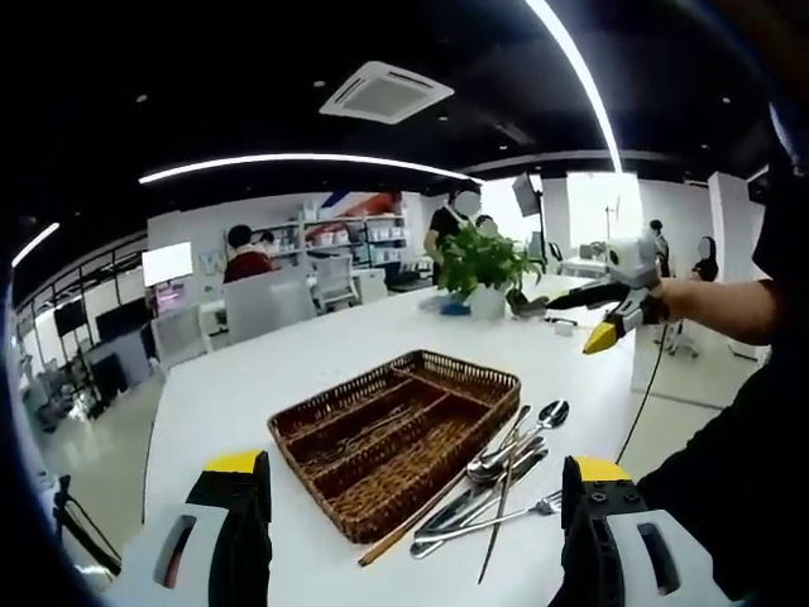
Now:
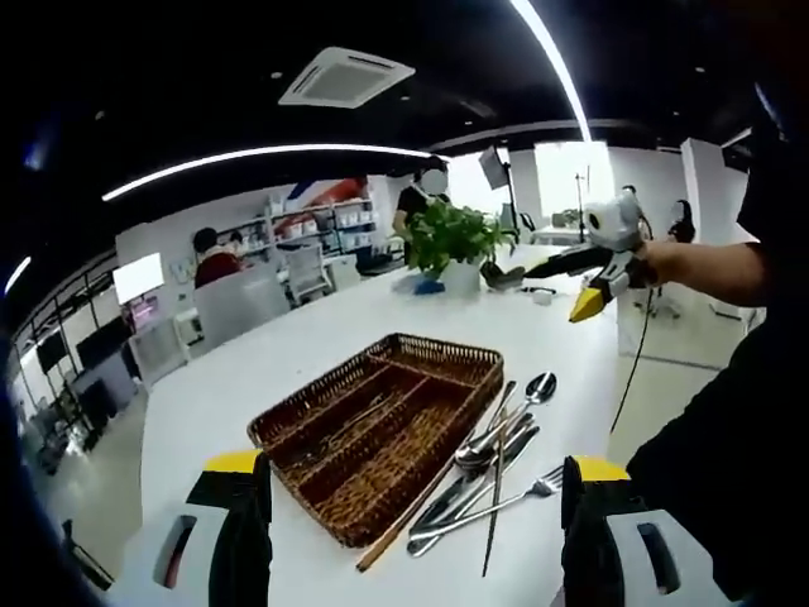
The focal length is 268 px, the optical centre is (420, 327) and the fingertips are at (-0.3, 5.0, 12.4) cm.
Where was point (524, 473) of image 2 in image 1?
[529, 492]
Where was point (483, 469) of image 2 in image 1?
[491, 484]
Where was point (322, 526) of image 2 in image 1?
[332, 520]
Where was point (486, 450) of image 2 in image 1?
[496, 467]
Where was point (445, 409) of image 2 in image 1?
[461, 425]
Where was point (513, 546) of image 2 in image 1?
[511, 558]
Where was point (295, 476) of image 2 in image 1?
[310, 471]
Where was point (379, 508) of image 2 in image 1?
[390, 508]
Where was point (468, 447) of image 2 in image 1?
[480, 461]
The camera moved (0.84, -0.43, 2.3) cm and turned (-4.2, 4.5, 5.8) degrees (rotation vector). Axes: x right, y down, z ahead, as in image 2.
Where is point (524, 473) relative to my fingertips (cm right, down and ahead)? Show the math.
In image 1: (529, 492)
Lens distortion: too large to triangulate
Depth ≈ 25.7 cm
Right of the camera ≈ 11.8 cm
Down from the camera ≈ 16.6 cm
Offset = (right, down, depth) − fingertips = (11.8, 16.6, 25.7) − (-0.3, 5.0, 12.4) = (12.1, 11.6, 13.3) cm
Between the fingers? no
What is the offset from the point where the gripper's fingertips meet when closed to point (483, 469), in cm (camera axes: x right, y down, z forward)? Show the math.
In image 1: (491, 484)
Lens distortion: too large to triangulate
Depth ≈ 27.3 cm
Right of the camera ≈ 7.3 cm
Down from the camera ≈ 16.4 cm
Offset = (right, down, depth) − fingertips = (7.3, 16.4, 27.3) − (-0.3, 5.0, 12.4) = (7.6, 11.4, 14.9) cm
Between the fingers? no
